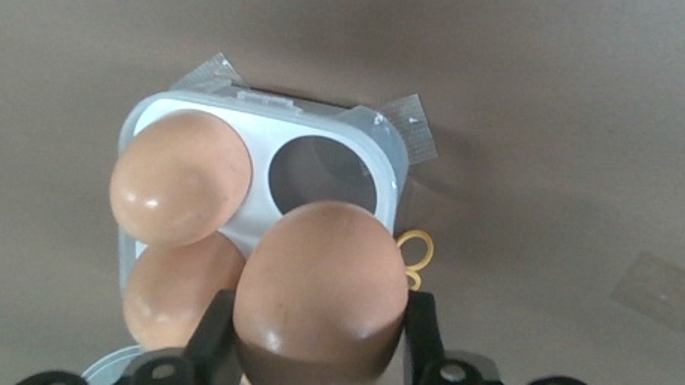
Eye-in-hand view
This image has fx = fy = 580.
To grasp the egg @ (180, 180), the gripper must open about 1.8 in.
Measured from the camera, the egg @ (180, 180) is 6.9 in away.
